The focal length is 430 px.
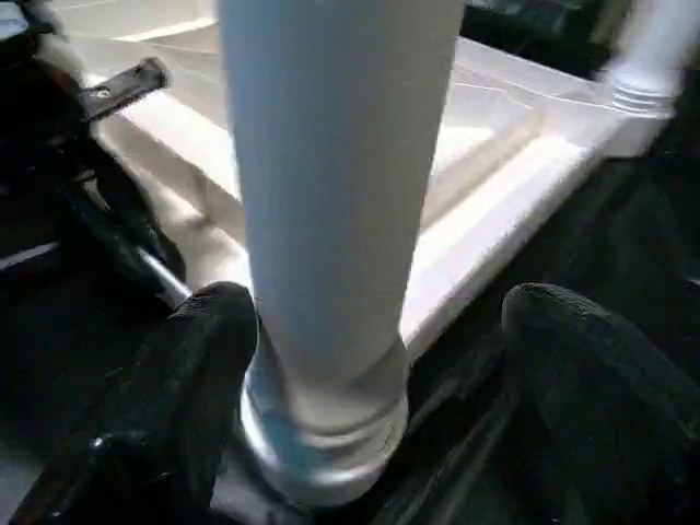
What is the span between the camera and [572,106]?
13.17 inches

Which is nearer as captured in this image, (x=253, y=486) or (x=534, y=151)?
(x=253, y=486)

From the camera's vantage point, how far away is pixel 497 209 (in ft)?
0.884

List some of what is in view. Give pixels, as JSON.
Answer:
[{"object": "leg", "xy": [328, 197]}]

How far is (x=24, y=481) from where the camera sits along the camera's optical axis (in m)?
0.158

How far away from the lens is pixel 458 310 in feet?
0.752

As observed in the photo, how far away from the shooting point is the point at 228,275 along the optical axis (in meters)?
0.226

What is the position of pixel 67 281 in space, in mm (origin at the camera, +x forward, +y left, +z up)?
(226, 147, -9)

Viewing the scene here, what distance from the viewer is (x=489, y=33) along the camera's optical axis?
549 mm

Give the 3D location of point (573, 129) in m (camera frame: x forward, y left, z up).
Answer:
(0.333, -0.180, 0.106)

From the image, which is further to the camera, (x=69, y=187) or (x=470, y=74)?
(x=470, y=74)

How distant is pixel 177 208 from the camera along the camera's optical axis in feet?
0.853

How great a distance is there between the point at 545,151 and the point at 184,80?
28.3cm

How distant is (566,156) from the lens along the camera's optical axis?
1.042 ft

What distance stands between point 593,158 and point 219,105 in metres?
0.290

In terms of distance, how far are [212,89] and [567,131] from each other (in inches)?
10.92

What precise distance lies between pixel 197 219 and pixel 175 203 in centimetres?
2.1

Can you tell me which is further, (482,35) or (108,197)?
(482,35)
